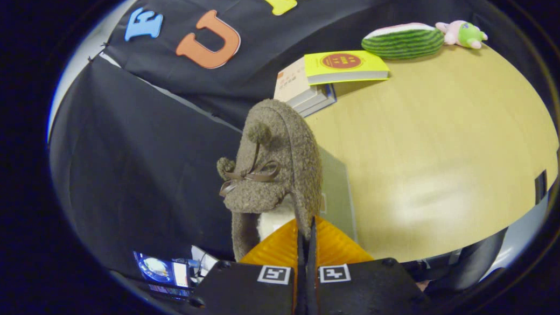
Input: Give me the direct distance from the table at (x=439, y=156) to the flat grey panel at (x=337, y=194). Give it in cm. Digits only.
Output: 24.7
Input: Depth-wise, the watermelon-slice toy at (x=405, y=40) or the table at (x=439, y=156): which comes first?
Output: table
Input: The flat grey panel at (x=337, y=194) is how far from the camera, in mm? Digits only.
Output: 339
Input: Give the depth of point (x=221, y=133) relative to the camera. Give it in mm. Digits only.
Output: 1122
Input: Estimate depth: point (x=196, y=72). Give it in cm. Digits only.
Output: 78.2
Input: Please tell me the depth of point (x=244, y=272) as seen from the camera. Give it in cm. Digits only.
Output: 6.7
